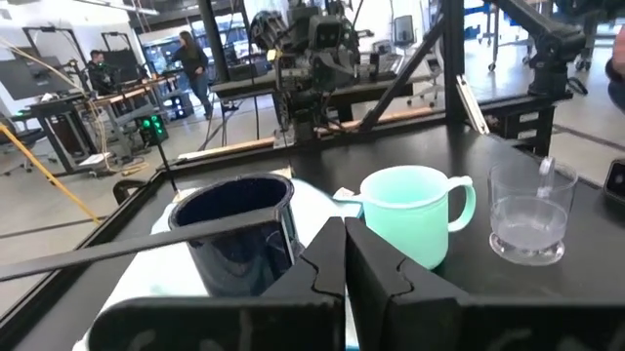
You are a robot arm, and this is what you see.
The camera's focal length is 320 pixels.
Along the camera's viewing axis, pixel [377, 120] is 30.2 inches out.
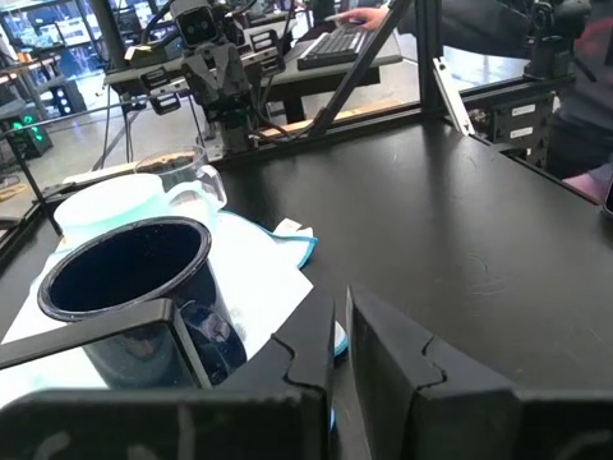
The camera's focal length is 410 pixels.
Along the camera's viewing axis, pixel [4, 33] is 154.9 inches out.
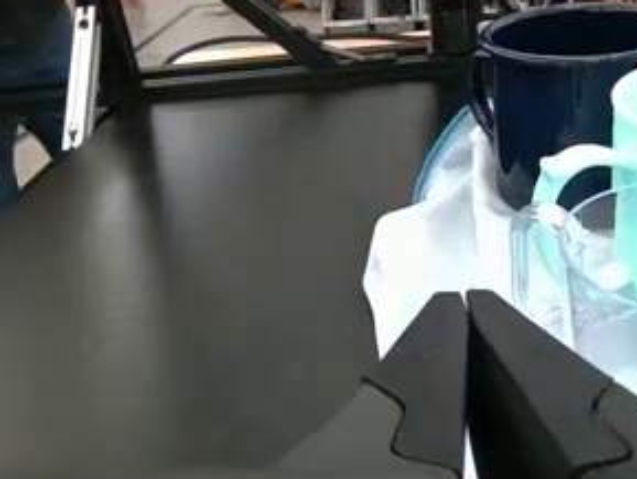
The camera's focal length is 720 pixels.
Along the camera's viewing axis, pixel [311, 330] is 15.2 inches out.
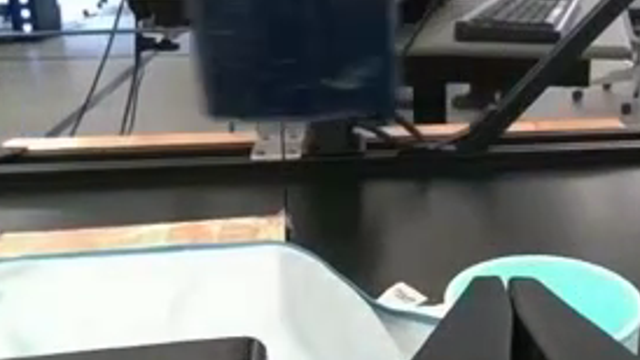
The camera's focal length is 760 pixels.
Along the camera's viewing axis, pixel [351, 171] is 29.9 inches out.
